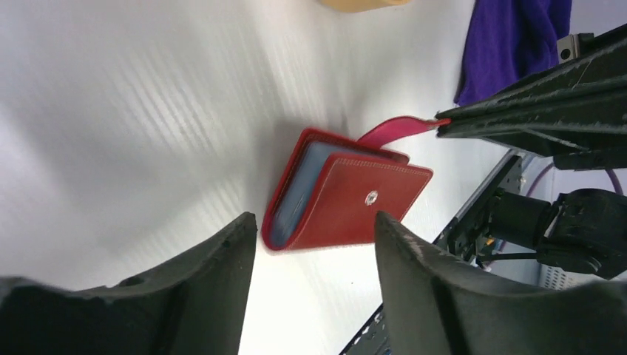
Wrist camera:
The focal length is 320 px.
- Where along the depth axis is pixel [43, 177], counting from the camera (centimetres)? Answer in JSON.
- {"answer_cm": 11.8}
- Where along the depth axis is pixel [287, 143], counting from the camera (centimetres)? Answer in JSON.
- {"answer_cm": 19.0}
- Where along the depth axis is pixel [450, 301], counting from the camera (centimetres)? Answer in JSON.
- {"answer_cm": 6.6}
- Where along the depth axis is pixel [345, 52], counting from the camera (centimetres)? Answer in JSON.
- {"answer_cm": 20.4}
- Where along the depth axis is pixel [73, 267], counting from the camera (centimetres)? Answer in JSON.
- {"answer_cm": 13.0}
- Where along the depth axis is pixel [600, 15], counting from the camera (centimetres)? Answer in JSON.
- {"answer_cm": 47.4}
- Check: pixel [54, 194] nearer than 6cm to camera? Answer in JSON.
- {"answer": false}
- How far is pixel [287, 143] away from pixel [345, 52] (centimetres)? Answer in JSON.
- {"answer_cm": 7.1}
